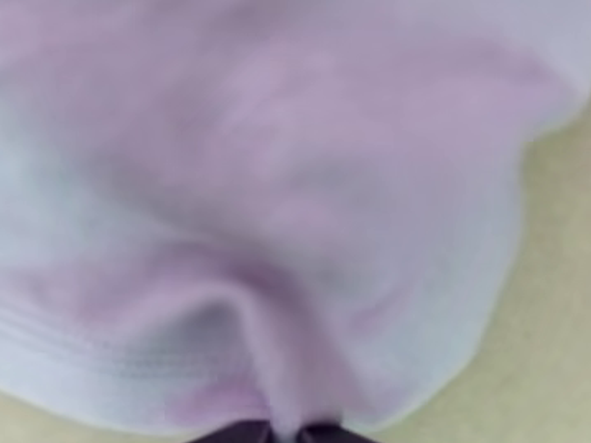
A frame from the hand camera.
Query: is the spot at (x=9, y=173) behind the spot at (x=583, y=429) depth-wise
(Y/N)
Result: N.
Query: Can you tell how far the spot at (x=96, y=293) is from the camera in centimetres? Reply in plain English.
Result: The depth is 10.2 centimetres.
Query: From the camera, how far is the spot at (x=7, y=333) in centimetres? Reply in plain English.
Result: Maybe 10.0 centimetres.
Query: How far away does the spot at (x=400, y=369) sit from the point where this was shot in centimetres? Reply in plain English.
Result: 11.7 centimetres, roughly.
